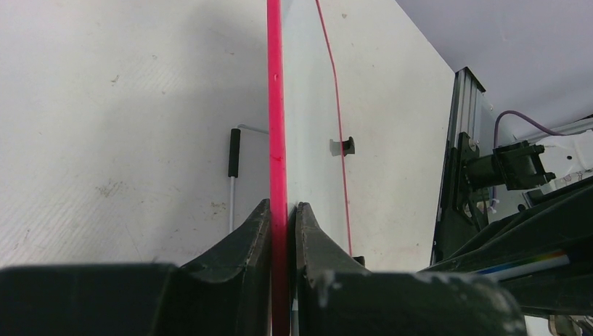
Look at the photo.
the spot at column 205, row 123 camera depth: 32.9 centimeters.
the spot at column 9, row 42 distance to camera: 24.7 centimeters.
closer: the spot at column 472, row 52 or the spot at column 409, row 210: The spot at column 409, row 210.
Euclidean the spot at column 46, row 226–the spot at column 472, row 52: 85.3 centimeters.
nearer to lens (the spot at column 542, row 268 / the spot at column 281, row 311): The spot at column 281, row 311.
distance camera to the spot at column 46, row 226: 23.1 centimeters.
